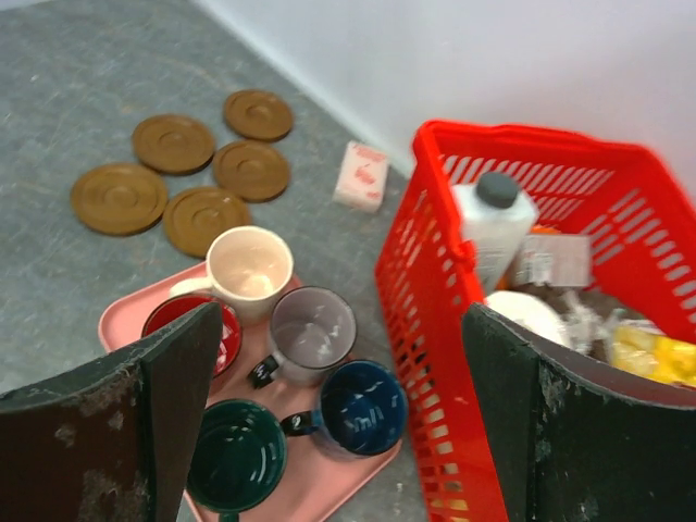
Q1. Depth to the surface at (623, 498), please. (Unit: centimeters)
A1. 6.8 cm, roughly.

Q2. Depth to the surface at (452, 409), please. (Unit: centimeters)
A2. 37.3 cm, roughly.

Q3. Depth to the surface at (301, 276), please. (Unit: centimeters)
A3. 55.2 cm, roughly.

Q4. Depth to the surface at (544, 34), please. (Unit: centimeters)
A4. 50.0 cm, roughly.

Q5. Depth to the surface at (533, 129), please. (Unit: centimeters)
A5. 44.1 cm, roughly.

